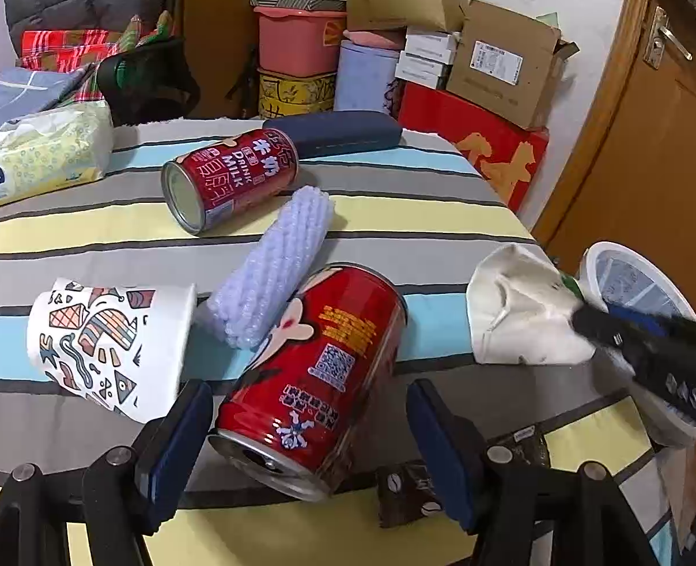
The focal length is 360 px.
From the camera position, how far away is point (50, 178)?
0.667 ft

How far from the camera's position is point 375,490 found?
12.7 cm

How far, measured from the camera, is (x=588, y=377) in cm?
18.8

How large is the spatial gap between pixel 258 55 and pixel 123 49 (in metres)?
0.517

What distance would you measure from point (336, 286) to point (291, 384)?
0.045m

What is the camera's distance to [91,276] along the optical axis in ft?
0.554

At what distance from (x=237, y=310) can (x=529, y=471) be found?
125mm

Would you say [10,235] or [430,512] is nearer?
[430,512]

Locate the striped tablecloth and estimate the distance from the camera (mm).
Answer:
(374,219), 255 mm

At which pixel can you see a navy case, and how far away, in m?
(334, 132), 0.306 m

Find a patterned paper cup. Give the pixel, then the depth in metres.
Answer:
(109,341), 0.115 metres

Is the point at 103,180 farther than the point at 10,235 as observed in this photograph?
Yes

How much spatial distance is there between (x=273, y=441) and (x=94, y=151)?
10.56 inches

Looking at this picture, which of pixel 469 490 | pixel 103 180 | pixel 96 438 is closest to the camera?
pixel 469 490

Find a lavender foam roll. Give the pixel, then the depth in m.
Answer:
(269, 273), 0.163 m

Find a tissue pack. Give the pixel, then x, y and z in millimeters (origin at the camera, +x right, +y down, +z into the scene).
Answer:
[38,158], at (-242, -103, 188)

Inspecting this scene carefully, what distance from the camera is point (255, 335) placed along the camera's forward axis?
151 mm

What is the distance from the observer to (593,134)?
707 millimetres

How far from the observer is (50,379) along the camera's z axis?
0.122 metres

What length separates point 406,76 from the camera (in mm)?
786

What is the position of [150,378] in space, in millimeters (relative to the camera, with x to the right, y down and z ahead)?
(-76, 37, 119)

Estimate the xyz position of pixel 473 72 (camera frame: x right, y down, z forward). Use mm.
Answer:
(312, -499, 701)
